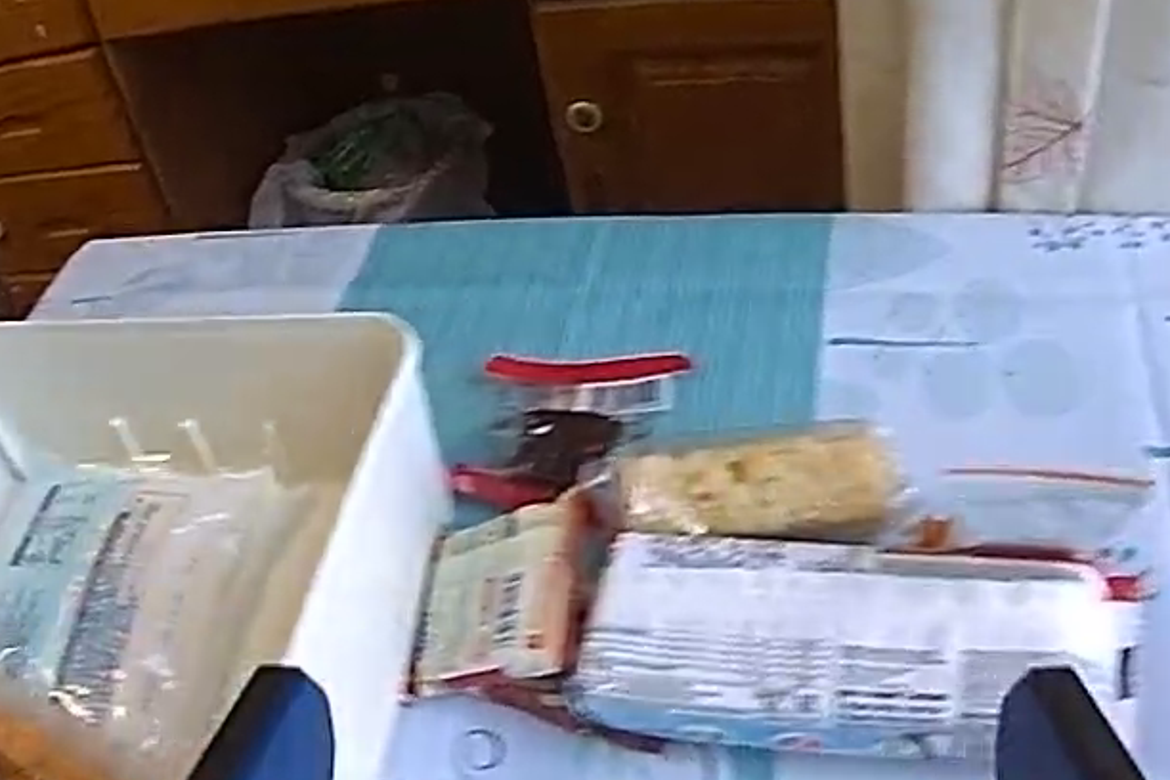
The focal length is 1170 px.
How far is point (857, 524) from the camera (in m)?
0.365
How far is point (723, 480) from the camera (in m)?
0.370
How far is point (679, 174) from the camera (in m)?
1.149
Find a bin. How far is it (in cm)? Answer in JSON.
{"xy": [165, 341], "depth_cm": 42.8}
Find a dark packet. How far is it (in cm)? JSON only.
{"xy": [566, 408], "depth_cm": 48.2}
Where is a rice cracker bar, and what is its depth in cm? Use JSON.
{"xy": [758, 478], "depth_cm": 37.0}
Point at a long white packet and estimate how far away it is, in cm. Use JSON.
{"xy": [834, 656], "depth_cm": 32.4}
